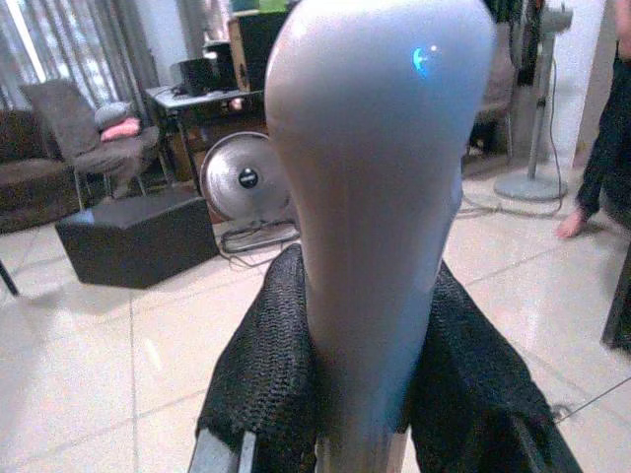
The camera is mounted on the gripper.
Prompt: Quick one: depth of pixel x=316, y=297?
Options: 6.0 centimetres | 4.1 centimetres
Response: 6.0 centimetres

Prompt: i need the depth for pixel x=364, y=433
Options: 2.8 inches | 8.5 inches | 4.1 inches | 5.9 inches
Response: 2.8 inches

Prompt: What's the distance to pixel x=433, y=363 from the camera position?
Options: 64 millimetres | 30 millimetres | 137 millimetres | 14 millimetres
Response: 64 millimetres

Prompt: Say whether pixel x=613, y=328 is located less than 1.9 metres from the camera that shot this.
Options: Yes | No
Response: Yes

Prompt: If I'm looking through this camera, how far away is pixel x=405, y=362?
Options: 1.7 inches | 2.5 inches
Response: 2.5 inches

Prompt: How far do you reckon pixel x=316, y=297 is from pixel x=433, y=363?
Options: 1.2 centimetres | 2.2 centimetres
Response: 2.2 centimetres

